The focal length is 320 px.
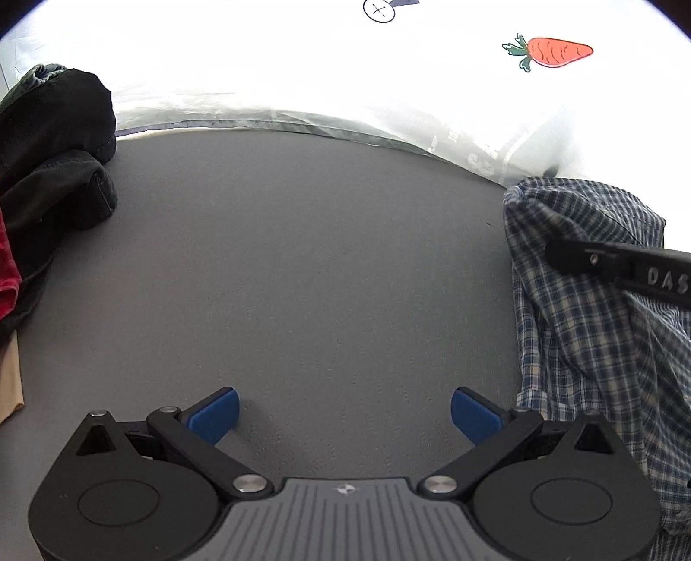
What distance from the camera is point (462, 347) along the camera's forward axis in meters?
0.189

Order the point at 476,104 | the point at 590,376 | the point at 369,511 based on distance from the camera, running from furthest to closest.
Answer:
the point at 476,104 > the point at 590,376 > the point at 369,511

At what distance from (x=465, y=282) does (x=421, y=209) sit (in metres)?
0.074

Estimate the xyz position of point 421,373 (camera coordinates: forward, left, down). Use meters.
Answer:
(0.178, -0.043, 0.034)

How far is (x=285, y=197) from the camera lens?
241 millimetres

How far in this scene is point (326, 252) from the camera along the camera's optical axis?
21.6 cm

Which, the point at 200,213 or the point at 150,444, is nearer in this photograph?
the point at 150,444

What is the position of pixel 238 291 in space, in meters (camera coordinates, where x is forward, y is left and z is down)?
(0.194, 0.066, -0.013)

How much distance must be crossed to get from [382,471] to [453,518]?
107 millimetres

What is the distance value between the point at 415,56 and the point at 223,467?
0.283 meters

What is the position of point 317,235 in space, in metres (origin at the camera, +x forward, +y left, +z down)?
(0.223, 0.019, -0.055)

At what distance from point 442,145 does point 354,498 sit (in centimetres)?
29.2

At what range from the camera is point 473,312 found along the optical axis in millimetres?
203

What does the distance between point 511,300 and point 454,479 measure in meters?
0.183

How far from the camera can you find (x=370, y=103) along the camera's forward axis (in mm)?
242

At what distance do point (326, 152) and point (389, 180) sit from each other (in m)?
0.067

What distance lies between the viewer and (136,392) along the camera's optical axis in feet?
0.504

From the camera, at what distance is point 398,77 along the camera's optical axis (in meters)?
0.213

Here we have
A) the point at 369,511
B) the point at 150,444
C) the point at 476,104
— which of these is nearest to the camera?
the point at 369,511

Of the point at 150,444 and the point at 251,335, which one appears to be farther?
the point at 251,335

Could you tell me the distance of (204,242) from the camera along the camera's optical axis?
211mm

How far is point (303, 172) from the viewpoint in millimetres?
259

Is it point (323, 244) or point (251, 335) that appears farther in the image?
point (323, 244)
